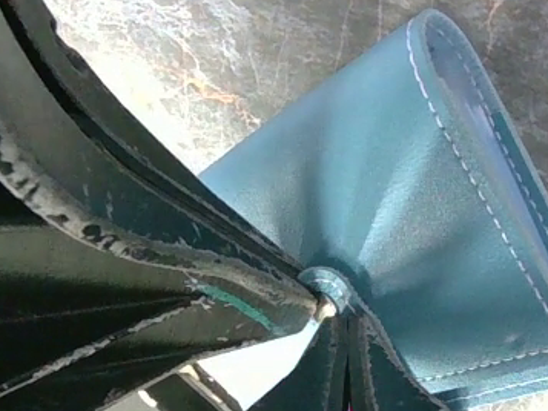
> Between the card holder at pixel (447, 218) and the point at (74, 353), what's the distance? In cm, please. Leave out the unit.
7.1
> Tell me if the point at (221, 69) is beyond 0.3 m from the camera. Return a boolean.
False
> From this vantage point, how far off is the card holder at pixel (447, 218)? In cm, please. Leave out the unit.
12.5
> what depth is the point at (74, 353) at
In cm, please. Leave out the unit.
11.4
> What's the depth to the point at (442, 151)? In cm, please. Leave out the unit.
12.1
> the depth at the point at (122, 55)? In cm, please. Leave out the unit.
19.9
